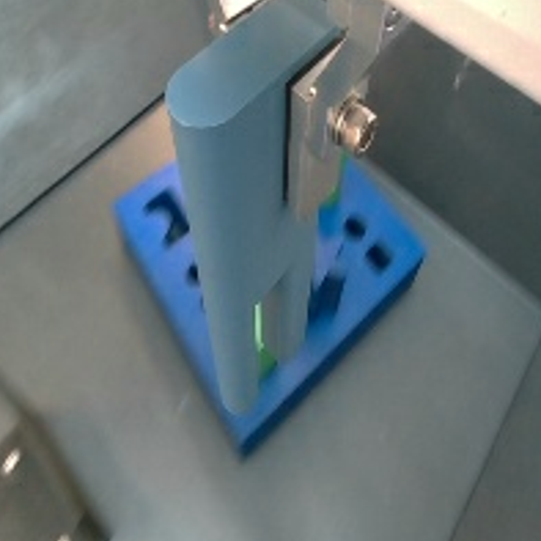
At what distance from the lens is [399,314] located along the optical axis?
0.453 m

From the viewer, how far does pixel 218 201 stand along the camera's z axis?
0.411 ft

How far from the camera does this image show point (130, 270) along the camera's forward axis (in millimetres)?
465

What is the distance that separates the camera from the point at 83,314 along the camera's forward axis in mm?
443

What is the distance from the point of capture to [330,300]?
1.248 ft

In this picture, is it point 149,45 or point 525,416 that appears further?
point 149,45

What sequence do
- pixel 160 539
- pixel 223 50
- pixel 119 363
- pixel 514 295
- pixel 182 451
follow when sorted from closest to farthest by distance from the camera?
pixel 223 50 < pixel 160 539 < pixel 182 451 < pixel 119 363 < pixel 514 295

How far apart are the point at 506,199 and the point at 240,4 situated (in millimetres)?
403

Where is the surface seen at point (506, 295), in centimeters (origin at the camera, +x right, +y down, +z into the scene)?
(25.5, 2.0, 46.6)

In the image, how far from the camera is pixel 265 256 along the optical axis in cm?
15.9

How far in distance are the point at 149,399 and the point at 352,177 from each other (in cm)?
26.9

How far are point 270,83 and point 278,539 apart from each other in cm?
32.8

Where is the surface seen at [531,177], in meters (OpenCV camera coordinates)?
(0.255, -0.069, 0.418)

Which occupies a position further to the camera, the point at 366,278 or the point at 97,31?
the point at 97,31

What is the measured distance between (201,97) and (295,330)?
13.6cm

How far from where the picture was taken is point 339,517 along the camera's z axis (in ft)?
1.228

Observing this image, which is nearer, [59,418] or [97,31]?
[59,418]

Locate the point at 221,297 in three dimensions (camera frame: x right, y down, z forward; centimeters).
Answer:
(-1.9, 0.8, 16.2)

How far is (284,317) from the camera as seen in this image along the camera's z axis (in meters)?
0.212

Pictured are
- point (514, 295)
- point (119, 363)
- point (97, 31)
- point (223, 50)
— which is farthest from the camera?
point (97, 31)

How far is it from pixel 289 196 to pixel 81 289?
375 mm

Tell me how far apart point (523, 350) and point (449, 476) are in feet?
0.442

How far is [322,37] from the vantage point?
117mm
